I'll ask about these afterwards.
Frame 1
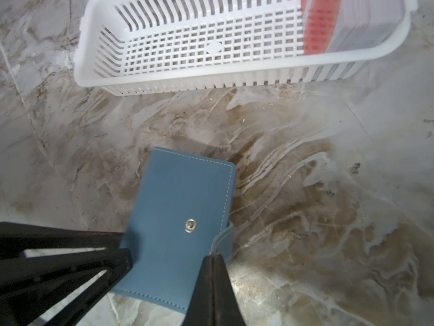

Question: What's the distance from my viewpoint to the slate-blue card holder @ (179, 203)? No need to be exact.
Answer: 6 inches.

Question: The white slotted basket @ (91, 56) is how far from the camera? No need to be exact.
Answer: 7 inches.

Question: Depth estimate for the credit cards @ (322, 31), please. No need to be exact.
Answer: 5 inches.

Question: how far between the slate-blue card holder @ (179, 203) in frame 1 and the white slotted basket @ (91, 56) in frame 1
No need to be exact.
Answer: 7 inches.

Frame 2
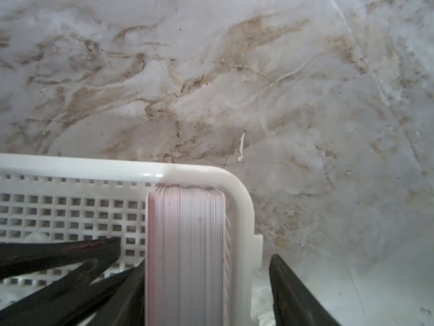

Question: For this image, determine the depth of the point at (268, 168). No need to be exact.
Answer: 5 inches.

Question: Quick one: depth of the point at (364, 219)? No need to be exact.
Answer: 5 inches.

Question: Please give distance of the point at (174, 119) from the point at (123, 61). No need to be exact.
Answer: 2 inches.

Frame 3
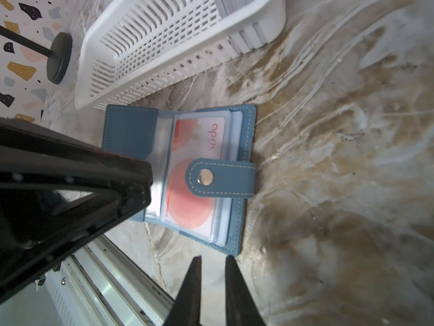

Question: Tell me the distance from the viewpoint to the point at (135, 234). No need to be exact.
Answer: 8 inches.

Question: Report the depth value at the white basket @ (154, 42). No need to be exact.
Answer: 9 inches.

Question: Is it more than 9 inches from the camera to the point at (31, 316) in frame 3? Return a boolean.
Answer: True

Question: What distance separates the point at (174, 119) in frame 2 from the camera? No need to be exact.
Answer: 5 inches.

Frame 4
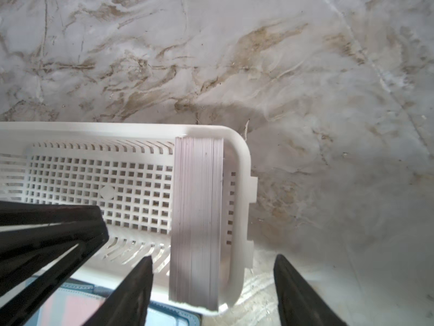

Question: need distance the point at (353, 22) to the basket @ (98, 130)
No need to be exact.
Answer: 8 inches.

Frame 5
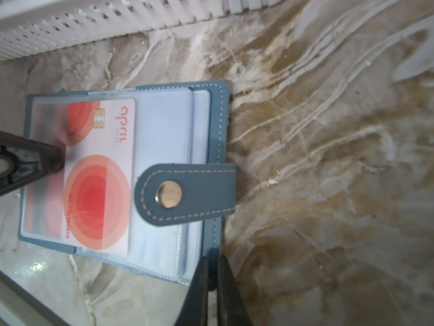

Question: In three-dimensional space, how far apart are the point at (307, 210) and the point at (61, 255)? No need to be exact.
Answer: 7 inches.

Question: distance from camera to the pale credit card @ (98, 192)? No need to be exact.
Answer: 4 inches.

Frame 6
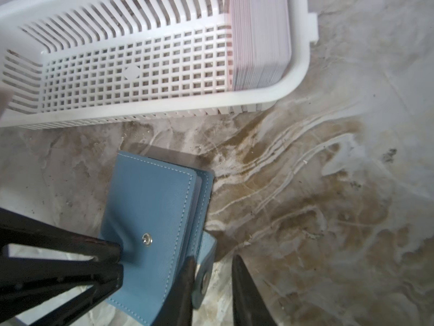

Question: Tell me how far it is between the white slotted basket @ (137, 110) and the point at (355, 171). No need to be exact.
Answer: 6 inches.

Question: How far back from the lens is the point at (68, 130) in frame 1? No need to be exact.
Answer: 9 inches.

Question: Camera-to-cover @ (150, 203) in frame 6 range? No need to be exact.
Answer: 5 inches.

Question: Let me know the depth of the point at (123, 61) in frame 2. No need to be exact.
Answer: 5 inches.

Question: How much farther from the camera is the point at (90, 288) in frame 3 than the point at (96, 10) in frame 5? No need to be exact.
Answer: 6 inches.

